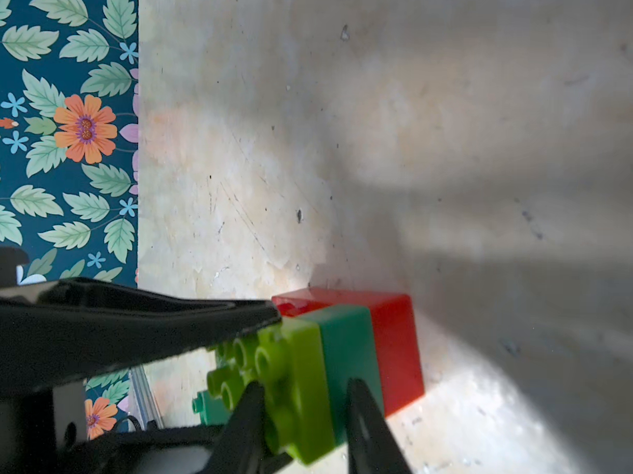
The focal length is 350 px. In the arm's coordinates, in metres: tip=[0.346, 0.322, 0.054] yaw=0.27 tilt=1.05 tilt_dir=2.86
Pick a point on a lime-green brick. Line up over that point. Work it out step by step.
Lime-green brick: at (295, 400)
Spot straight below the gripper: (299, 398)
Error right in the image ~ 0.005 m
Error up in the image ~ 0.003 m
Image right, in the arm's axes = (cos(yaw), sin(yaw)) = (cos(0.27), sin(0.27)) = (0.964, 0.267)
Image up, in the arm's axes = (-sin(yaw), cos(yaw)) = (-0.267, 0.964)
Move = error right * image right + error up * image up = 0.005 * (0.964, 0.267) + 0.003 * (-0.267, 0.964) = (0.004, 0.004) m
New position = tip + move = (0.346, 0.322) + (0.004, 0.004) = (0.350, 0.326) m
Distance to move = sqrt(0.004**2 + 0.004**2) = 0.006 m
Lined up before moving (within 0.02 m)? 0.006 < 0.02, so yes
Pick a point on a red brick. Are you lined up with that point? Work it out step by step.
Red brick: at (395, 329)
Spot straight below the gripper: (299, 398)
Error right in the image ~ 0.005 m
Error up in the image ~ 0.013 m
Image right, in the arm's axes = (cos(yaw), sin(yaw)) = (cos(0.27), sin(0.27)) = (0.964, 0.267)
Image up, in the arm's axes = (-sin(yaw), cos(yaw)) = (-0.267, 0.964)
Move = error right * image right + error up * image up = 0.005 * (0.964, 0.267) + 0.013 * (-0.267, 0.964) = (0.001, 0.014) m
New position = tip + move = (0.346, 0.322) + (0.001, 0.014) = (0.347, 0.336) m
Distance to move = sqrt(0.001**2 + 0.014**2) = 0.014 m
Lined up (within 0.02 m)? 0.014 < 0.02, so yes
